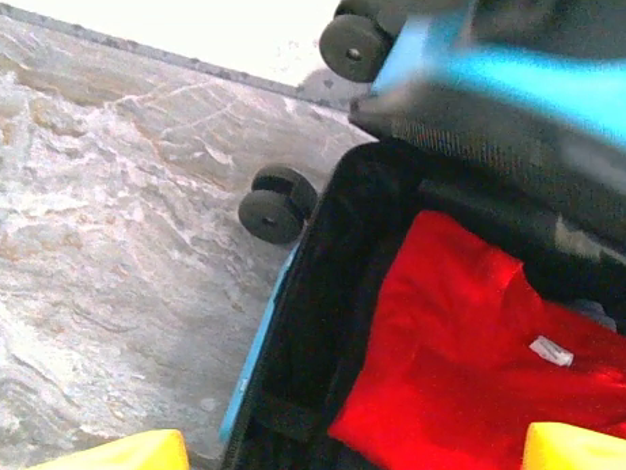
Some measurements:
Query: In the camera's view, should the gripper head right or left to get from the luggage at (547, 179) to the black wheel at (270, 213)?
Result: left
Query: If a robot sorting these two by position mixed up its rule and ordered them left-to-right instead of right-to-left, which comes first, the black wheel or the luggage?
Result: the black wheel
